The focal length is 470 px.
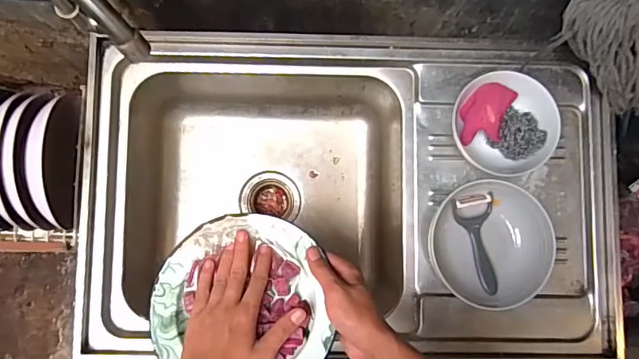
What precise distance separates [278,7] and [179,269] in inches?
16.51

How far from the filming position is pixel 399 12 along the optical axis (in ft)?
2.326

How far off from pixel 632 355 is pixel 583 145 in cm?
107.7

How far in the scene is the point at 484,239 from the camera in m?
0.702

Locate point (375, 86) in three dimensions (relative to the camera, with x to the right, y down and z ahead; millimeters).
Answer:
(89, -149, 766)

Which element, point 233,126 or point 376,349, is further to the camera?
point 233,126

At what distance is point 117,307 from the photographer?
0.672m

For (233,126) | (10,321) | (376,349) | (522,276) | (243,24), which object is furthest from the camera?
(10,321)

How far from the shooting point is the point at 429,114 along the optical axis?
0.728 meters

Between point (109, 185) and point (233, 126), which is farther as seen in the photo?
point (233, 126)

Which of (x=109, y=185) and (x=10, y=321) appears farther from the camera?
(x=10, y=321)

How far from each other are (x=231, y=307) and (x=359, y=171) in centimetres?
43.0

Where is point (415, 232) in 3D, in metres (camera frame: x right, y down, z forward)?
(0.143, 0.080, 0.711)

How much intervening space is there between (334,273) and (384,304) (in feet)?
1.082

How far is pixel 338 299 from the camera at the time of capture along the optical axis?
501 mm

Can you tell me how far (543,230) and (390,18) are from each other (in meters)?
0.380

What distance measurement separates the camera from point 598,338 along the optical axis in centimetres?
68.9

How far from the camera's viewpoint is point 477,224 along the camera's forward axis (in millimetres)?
703

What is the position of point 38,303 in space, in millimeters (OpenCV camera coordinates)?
(-833, 369, 1359)

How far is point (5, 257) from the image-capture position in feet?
4.508

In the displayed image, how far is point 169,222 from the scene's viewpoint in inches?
32.95

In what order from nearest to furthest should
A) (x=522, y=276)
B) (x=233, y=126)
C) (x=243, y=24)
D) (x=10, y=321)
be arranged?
(x=522, y=276), (x=243, y=24), (x=233, y=126), (x=10, y=321)

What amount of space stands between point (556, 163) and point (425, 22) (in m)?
0.292
